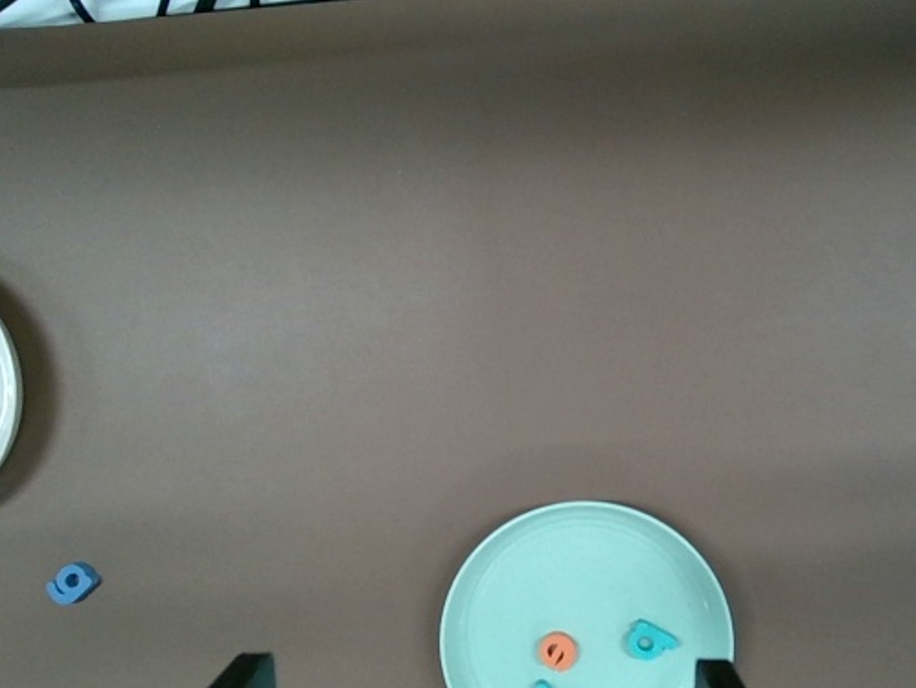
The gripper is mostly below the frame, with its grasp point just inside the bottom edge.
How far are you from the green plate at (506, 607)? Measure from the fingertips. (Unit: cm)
34.5cm

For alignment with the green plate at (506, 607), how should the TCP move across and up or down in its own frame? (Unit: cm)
0.8cm to the left; 11.4cm down

